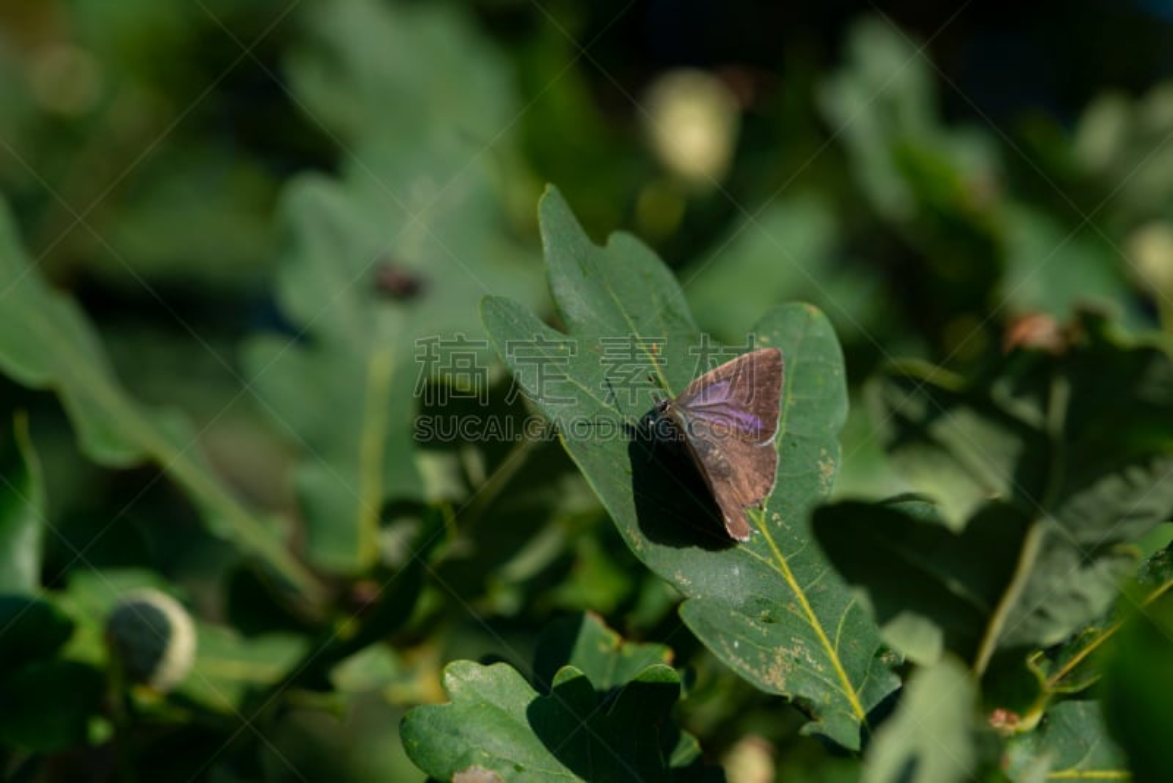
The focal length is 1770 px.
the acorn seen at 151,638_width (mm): 13
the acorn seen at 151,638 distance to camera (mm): 264
